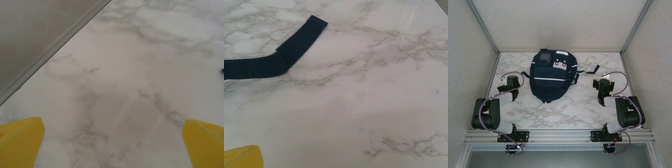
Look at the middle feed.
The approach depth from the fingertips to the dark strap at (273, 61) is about 13.0cm.
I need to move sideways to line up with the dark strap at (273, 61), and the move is 9.3cm left.
